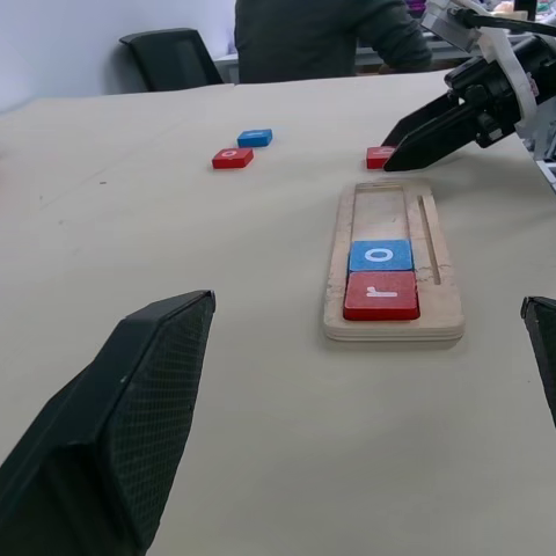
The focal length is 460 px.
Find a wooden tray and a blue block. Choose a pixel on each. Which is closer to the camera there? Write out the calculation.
Wooden tray: at (380, 209), depth ≈ 28.8 cm
Blue block: at (380, 254), depth ≈ 23.0 cm
Comparison: 23.0 < 28.8
Answer: blue block
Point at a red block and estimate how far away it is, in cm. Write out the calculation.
Location: (378, 295)
Edge pixels: (346, 295), (416, 295)
Span in pixels = 416 - 346 = 70 px
Real span ≈ 3.0 cm
Depth = focal length · real span / span in pixels = 460 · 3.0 / 70 = 19.7 cm
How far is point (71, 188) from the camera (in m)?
0.39
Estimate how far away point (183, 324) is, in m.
0.08
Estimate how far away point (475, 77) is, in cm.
30.3
